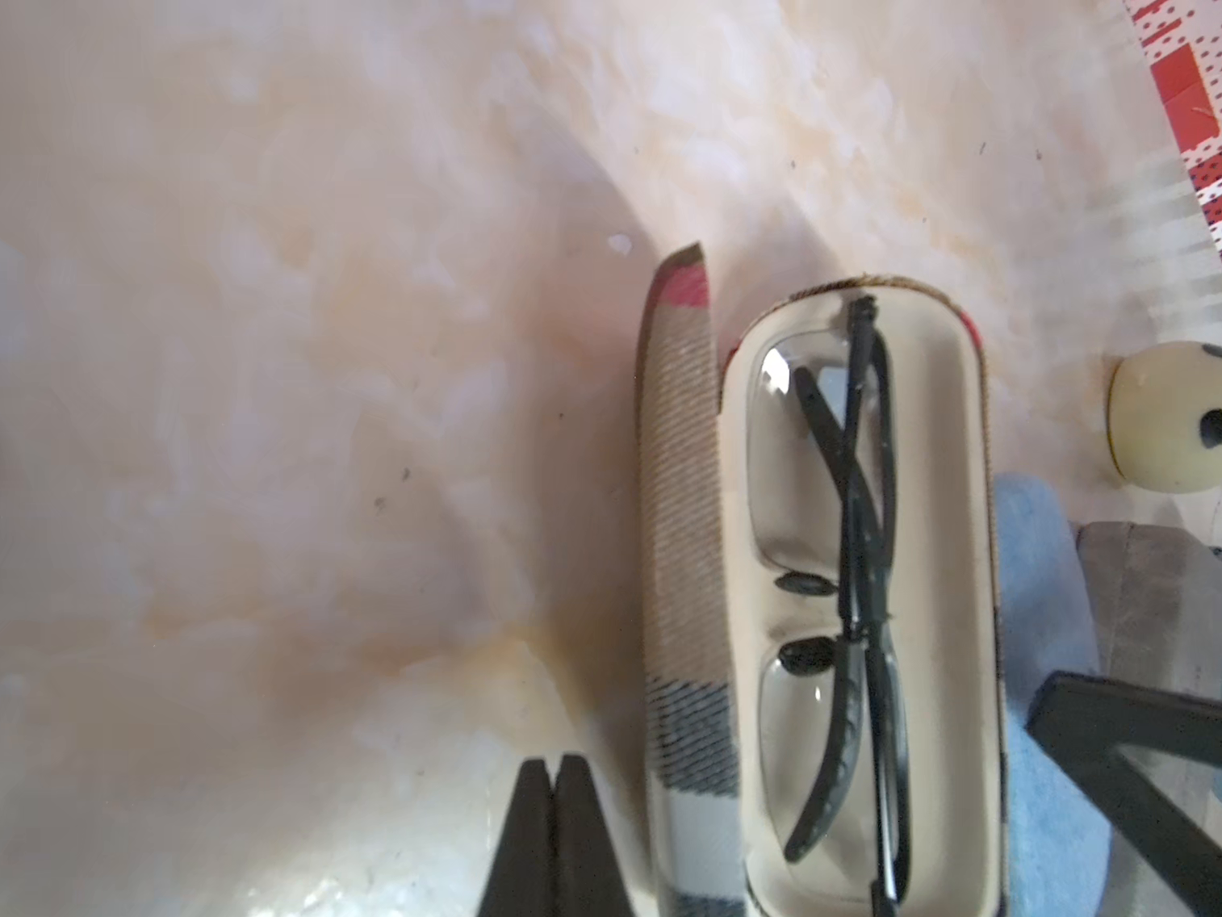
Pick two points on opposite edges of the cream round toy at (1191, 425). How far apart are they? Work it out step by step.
Actual size ≈ 6.5 cm
Edges: (1191, 342), (1191, 491)
Size in pixels = 491 - 342 = 149 px
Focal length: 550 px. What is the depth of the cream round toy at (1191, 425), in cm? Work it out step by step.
Depth = focal length · actual size / size in pixels = 550 · 6.5 / 149 = 24.0 cm
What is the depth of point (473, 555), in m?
0.119
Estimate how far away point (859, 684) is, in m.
0.130
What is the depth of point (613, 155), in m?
0.135
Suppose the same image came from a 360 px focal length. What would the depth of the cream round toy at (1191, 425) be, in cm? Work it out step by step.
Depth = focal length · actual size / size in pixels = 360 · 6.5 / 149 = 15.7 cm
